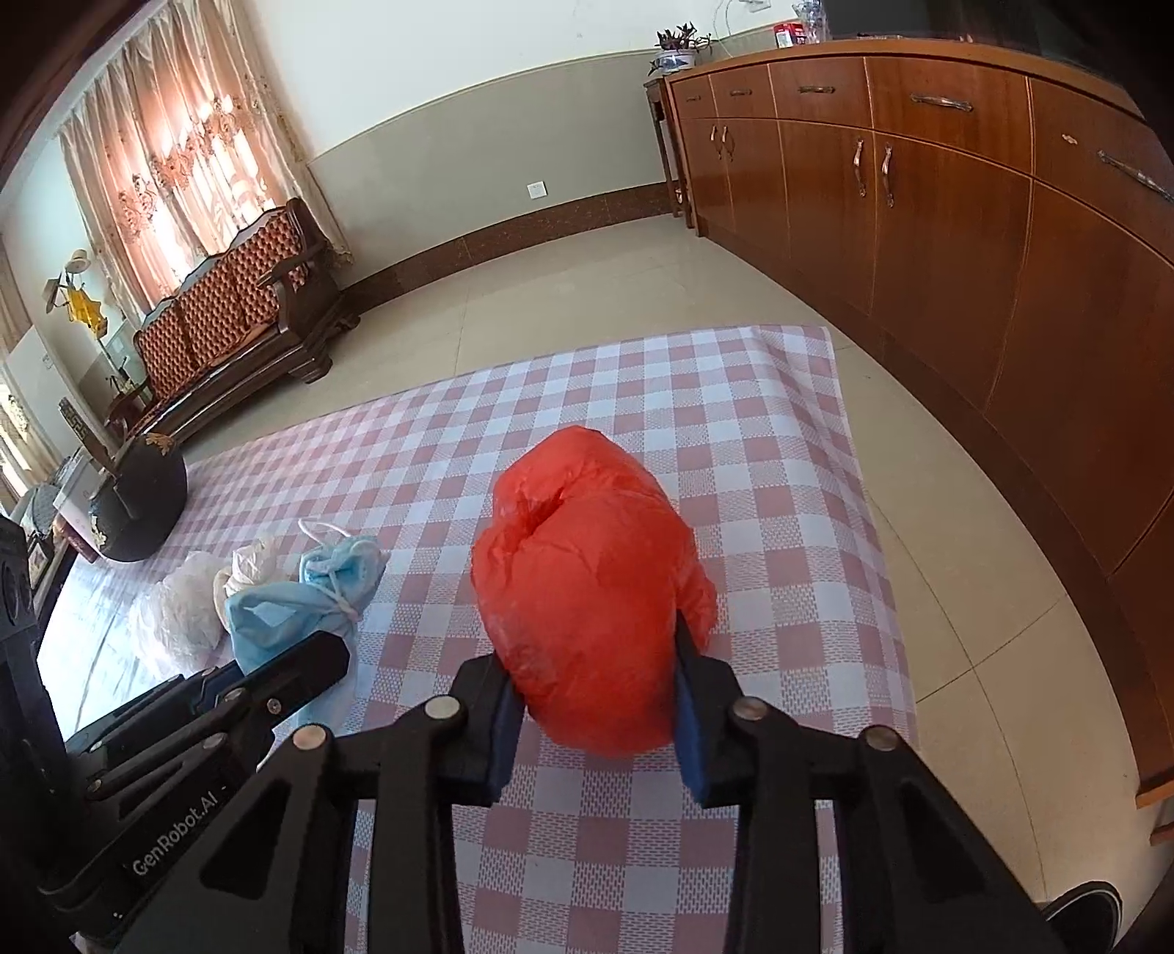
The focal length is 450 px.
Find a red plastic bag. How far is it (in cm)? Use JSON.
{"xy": [585, 561], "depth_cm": 9.9}
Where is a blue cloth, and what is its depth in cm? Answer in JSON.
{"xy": [271, 617], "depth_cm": 12.1}
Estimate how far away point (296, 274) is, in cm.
160.3
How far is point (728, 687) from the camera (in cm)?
8.5
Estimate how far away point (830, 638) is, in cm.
12.2
